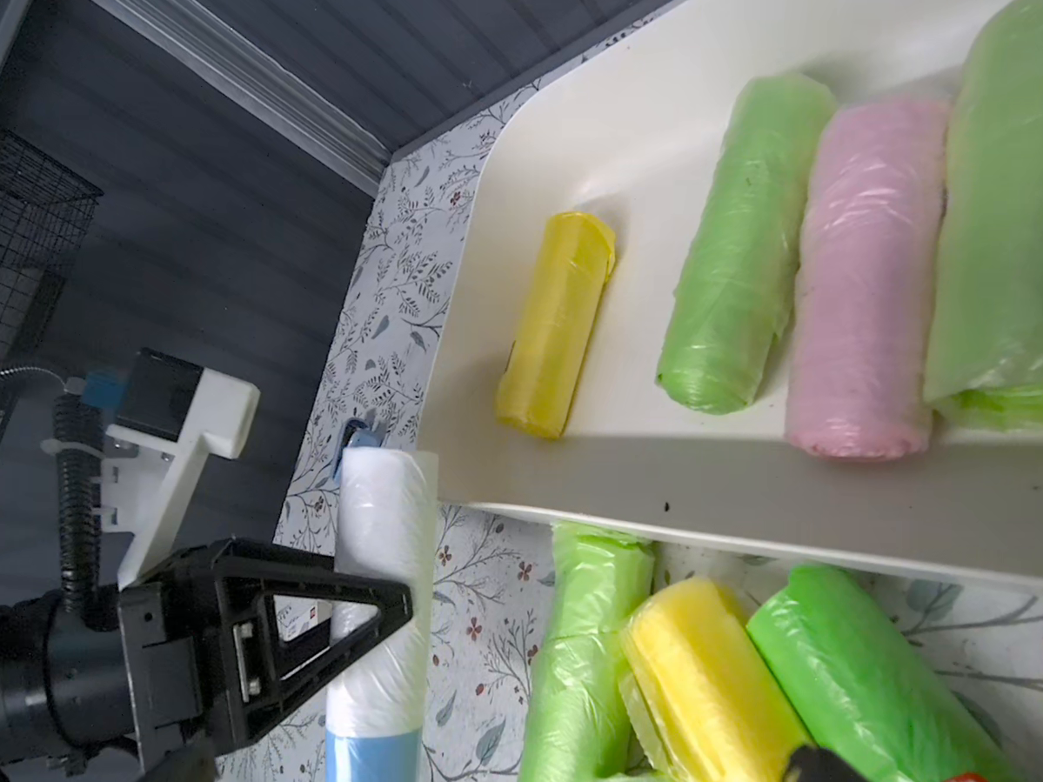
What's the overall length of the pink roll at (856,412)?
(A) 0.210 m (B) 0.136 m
(B) 0.136 m
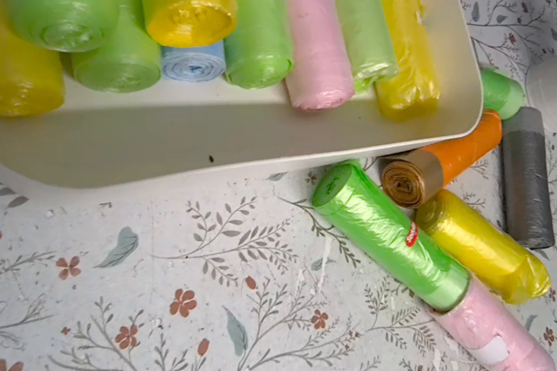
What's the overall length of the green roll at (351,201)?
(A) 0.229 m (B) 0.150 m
(B) 0.150 m
